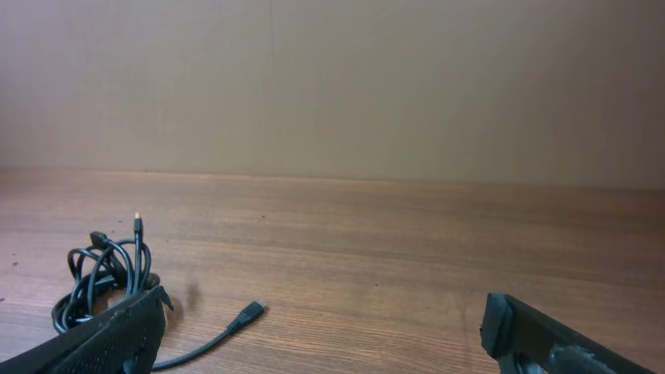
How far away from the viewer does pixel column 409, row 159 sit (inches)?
24.1 in
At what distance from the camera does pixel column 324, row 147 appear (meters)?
0.634 m
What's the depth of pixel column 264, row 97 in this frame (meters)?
0.616 m
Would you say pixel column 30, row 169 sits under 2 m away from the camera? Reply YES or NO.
YES
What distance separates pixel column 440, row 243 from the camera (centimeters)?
44.3 cm
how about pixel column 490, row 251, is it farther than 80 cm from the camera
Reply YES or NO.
NO
